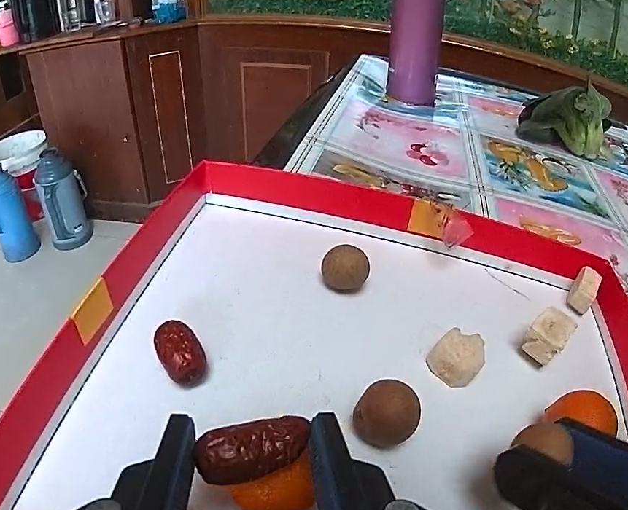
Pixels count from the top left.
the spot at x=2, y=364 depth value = 40.3 inches
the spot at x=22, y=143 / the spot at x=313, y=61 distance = 46.4 inches
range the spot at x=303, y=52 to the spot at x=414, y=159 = 41.5 inches
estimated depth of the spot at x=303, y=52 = 50.8 inches
